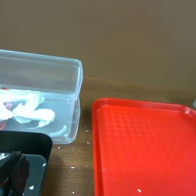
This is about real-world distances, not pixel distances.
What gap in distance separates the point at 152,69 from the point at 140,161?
0.386 metres

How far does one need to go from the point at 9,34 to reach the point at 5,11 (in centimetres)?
6.4

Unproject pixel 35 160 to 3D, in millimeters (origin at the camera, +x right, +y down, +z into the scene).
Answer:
(-99, 101, 292)

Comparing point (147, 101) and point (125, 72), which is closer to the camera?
point (147, 101)

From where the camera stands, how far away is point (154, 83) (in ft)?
2.103

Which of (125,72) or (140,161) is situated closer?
(140,161)

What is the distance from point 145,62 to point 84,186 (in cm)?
46.1

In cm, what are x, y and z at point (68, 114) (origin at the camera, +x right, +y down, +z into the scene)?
(-5.8, 3.3, 35.7)

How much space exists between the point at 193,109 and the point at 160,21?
0.954ft

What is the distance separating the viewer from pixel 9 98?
13.55 inches

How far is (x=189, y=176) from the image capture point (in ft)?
0.983

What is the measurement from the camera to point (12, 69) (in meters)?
0.427

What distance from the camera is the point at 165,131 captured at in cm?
39.9

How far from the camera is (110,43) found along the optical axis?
0.567m

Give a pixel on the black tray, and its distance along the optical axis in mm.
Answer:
[21,142], 292 mm

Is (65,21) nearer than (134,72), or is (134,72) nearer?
(65,21)

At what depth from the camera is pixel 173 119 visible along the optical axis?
0.447 m

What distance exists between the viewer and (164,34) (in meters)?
0.555
